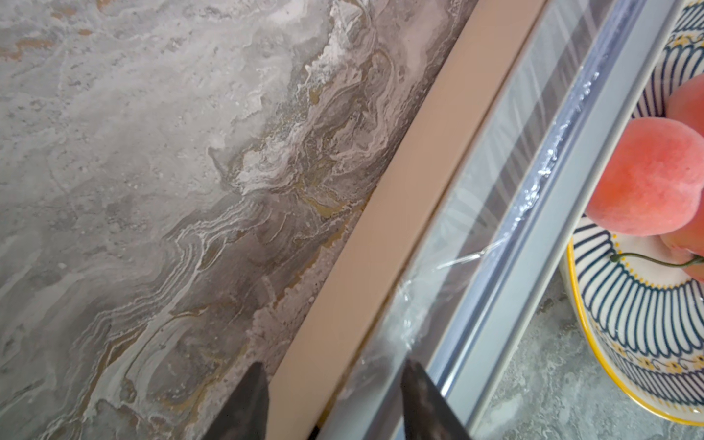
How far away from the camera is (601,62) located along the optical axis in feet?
0.367

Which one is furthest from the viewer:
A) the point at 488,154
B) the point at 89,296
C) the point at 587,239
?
the point at 587,239

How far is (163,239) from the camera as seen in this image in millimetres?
138

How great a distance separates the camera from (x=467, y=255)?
4.22 inches

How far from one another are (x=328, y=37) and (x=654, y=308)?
23.3 centimetres

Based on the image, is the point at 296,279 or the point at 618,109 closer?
the point at 618,109

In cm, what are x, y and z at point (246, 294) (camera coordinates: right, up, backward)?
(-4.8, -3.1, -15.0)

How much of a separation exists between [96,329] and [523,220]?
16.8 cm

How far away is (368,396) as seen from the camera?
104 millimetres

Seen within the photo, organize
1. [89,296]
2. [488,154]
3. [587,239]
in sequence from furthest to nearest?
[587,239]
[89,296]
[488,154]

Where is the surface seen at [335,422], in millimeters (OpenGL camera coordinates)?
(-5, -56, -104)

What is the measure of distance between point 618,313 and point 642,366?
0.088 ft

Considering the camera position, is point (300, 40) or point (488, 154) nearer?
point (488, 154)

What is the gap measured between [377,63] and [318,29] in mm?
31

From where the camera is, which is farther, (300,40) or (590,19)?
(300,40)

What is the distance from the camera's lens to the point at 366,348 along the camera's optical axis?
10.4cm

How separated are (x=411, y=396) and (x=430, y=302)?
0.027 meters

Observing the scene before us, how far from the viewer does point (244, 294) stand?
15.0cm

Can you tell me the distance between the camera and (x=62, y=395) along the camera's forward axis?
135mm

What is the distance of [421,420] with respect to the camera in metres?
0.080

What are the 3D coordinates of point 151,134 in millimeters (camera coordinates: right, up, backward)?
(-84, 34, -131)

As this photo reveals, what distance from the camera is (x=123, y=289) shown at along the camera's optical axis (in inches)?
5.36

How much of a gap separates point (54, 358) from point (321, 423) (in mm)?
114
